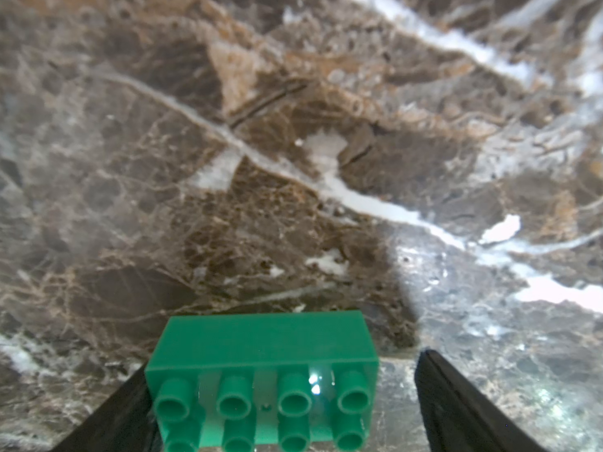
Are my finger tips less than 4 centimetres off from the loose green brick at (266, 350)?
yes
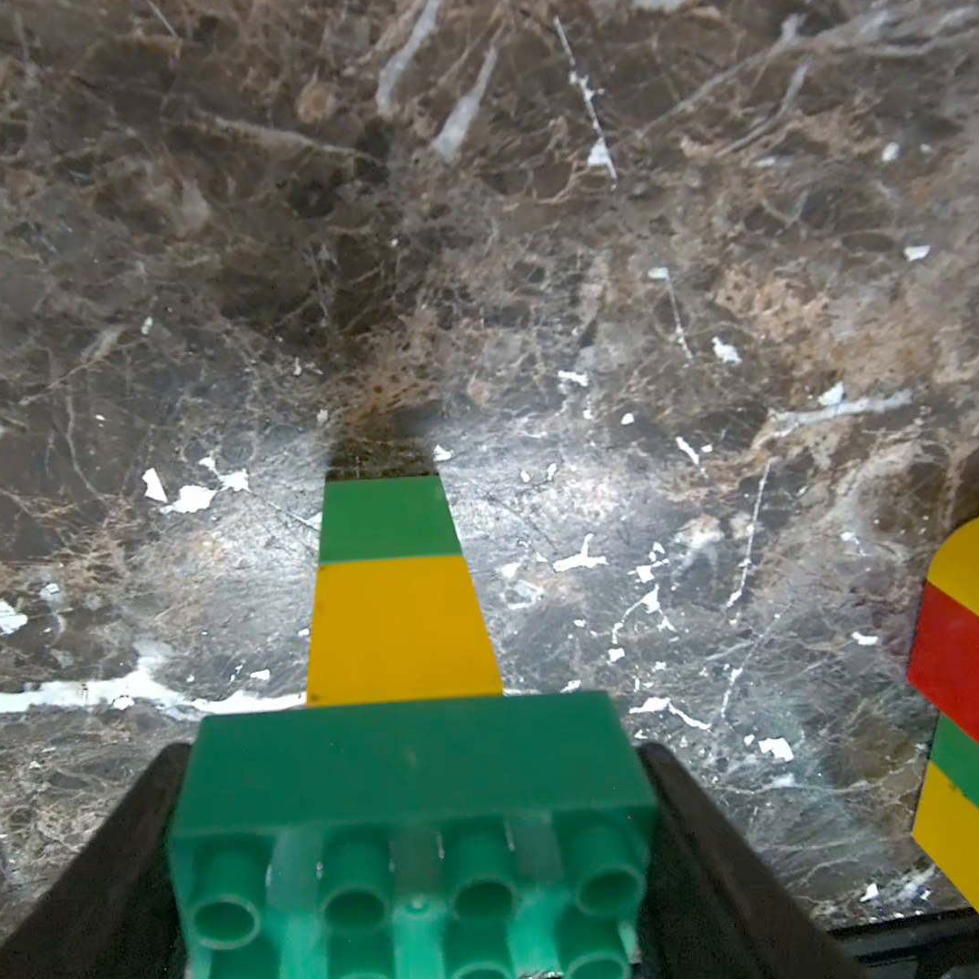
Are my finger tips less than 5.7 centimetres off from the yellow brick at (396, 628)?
yes
